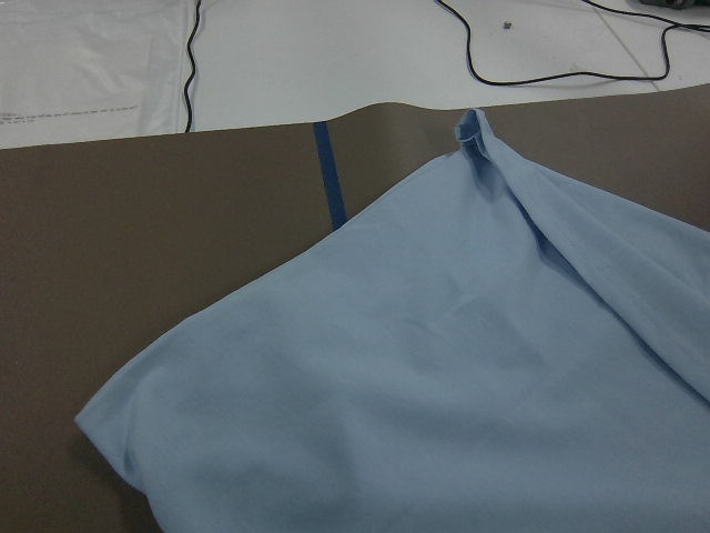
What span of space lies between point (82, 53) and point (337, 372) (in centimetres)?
53.0

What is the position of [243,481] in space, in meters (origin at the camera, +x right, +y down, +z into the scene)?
(-0.052, 0.099, 0.241)

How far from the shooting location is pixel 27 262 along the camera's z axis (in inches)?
12.02

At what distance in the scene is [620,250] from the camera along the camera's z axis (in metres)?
0.325

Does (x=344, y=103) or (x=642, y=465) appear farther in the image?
(x=344, y=103)

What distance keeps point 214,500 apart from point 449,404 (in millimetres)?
122

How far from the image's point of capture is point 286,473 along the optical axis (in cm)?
24.4

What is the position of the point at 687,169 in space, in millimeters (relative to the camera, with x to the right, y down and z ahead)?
(238, -72, 369)

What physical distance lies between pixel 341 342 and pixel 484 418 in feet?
0.275

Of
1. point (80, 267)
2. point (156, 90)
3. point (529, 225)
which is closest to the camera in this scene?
point (80, 267)

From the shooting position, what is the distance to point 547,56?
24.51 inches

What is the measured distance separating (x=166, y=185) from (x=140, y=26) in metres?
0.390

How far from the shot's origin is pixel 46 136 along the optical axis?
512 millimetres

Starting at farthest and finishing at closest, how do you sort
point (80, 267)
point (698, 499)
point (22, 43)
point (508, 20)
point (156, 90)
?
point (508, 20) > point (22, 43) > point (156, 90) > point (80, 267) > point (698, 499)

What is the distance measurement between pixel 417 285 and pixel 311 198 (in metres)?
0.094

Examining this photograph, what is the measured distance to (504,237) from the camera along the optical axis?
328 mm

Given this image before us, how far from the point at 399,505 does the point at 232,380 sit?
10.4 cm

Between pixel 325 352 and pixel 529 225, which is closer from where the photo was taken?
pixel 325 352

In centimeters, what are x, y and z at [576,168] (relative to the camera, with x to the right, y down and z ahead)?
(15.6, -7.2, 36.5)

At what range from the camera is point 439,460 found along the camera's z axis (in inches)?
9.83

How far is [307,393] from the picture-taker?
266mm

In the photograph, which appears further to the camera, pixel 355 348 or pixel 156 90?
pixel 156 90

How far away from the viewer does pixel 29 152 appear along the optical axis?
35.5 cm
